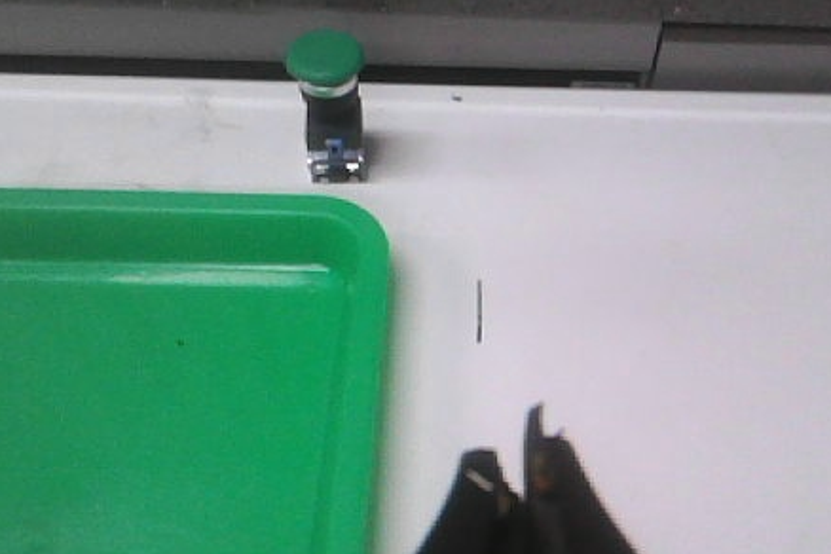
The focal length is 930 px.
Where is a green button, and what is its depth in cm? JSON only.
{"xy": [325, 57], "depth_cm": 45.1}
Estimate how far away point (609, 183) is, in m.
0.512
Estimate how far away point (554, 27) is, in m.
0.534
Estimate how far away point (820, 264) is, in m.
0.482
